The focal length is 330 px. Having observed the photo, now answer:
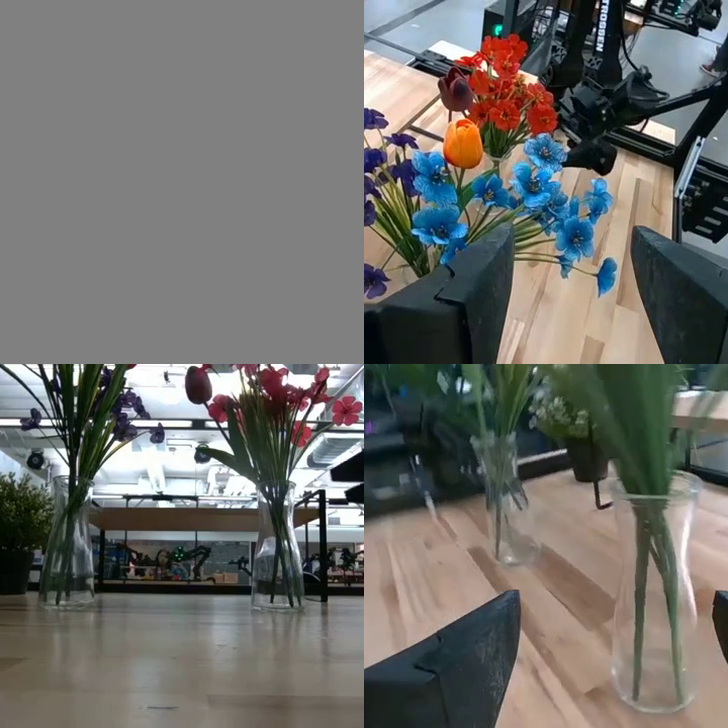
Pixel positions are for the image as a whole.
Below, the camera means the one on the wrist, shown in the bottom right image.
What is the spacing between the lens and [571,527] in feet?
1.521

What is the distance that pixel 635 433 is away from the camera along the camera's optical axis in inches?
5.87

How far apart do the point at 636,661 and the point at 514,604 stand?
13.1 centimetres

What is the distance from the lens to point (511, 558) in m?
0.404

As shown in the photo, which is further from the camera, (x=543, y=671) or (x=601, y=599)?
(x=601, y=599)

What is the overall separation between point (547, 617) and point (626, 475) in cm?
17.8

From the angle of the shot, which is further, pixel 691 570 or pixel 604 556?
pixel 604 556

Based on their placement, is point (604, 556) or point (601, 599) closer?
point (601, 599)

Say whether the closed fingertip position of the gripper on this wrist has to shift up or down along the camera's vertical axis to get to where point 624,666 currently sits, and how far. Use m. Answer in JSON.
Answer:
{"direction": "down", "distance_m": 0.061}

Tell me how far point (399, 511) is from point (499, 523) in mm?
304

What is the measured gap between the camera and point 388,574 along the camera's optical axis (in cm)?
41.9

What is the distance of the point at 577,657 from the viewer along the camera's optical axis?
0.252m

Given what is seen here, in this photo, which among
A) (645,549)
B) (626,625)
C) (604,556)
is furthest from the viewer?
(604,556)

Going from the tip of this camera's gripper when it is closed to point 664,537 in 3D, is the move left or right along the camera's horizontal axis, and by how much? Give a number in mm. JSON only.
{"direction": "right", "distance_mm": 34}

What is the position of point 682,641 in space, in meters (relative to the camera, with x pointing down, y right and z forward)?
(0.056, 0.079, 0.182)

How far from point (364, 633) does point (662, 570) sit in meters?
0.284

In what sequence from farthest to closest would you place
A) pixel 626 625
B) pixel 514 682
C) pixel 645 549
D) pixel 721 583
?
1. pixel 721 583
2. pixel 514 682
3. pixel 626 625
4. pixel 645 549

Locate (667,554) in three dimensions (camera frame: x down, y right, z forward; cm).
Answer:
(0.4, 6.4, 16.4)

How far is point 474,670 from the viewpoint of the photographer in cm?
7.5

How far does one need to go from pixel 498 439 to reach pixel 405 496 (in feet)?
1.110

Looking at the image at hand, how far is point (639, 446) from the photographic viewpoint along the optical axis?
0.495 ft

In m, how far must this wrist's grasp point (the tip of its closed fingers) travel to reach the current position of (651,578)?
0.075

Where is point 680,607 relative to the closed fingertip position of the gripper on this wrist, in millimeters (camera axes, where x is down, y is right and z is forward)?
(16, 50, 71)

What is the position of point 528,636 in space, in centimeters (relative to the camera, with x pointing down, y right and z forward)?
(7.7, -1.4, 28.3)

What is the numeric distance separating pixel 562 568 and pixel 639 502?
22.1 centimetres

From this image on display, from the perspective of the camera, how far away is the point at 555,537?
0.442 meters

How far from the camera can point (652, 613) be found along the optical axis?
0.597 ft
